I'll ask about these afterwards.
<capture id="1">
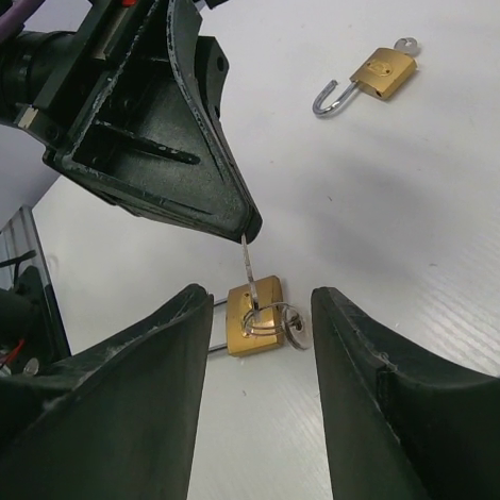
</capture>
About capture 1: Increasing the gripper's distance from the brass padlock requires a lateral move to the left.
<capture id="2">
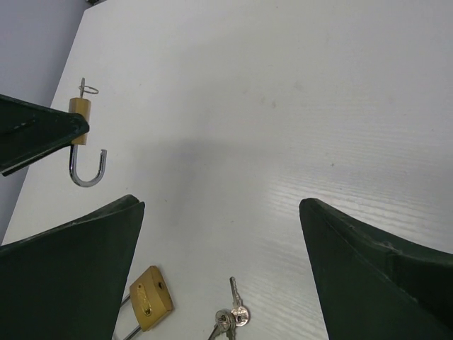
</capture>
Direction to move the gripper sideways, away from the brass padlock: right.
